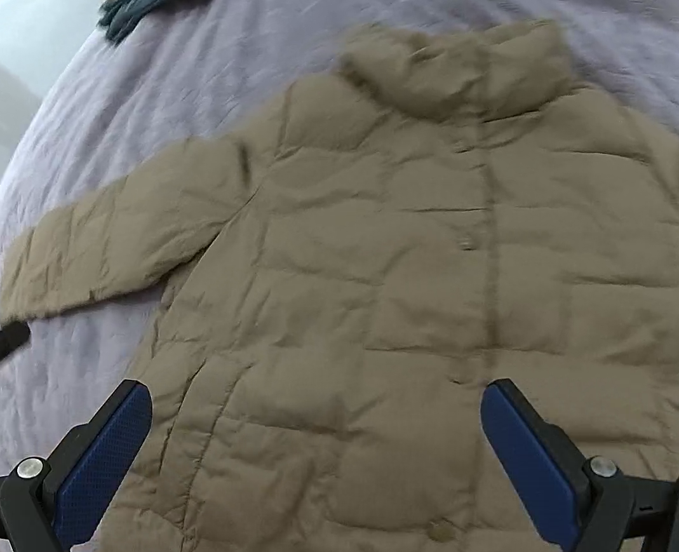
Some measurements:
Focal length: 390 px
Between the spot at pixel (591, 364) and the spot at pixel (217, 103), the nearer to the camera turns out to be the spot at pixel (591, 364).
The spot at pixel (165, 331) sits 338 mm from the camera.
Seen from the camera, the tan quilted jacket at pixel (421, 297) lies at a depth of 292 mm.
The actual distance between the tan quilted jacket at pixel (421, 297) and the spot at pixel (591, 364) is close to 140 mm.
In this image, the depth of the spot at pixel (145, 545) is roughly 245 mm.
